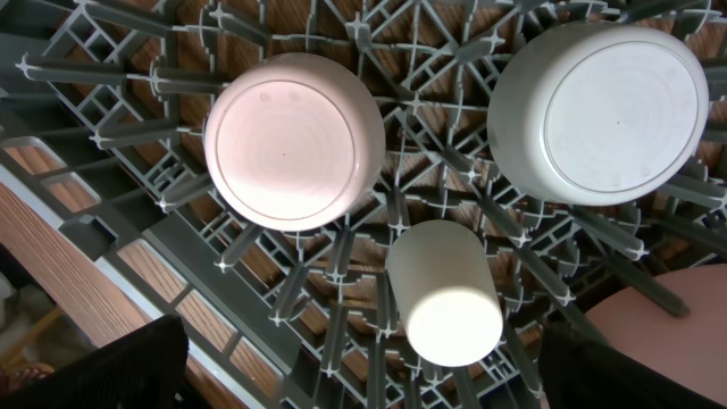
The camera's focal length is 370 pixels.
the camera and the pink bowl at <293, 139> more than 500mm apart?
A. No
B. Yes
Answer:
A
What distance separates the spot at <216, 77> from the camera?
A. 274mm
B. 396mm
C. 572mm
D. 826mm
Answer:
A
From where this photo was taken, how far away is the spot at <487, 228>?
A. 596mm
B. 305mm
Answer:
B
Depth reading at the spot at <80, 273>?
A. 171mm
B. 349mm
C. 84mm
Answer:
B
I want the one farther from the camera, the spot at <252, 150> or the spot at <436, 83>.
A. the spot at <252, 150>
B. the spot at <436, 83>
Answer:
B
